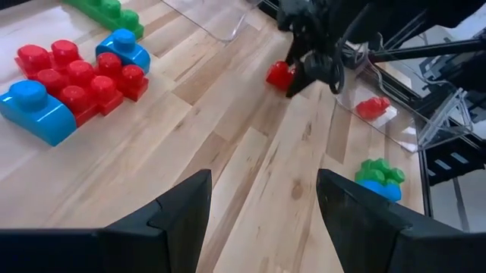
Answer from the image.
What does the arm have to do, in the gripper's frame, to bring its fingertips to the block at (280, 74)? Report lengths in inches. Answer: 2.1 in right, 0.5 in up and 14.5 in forward
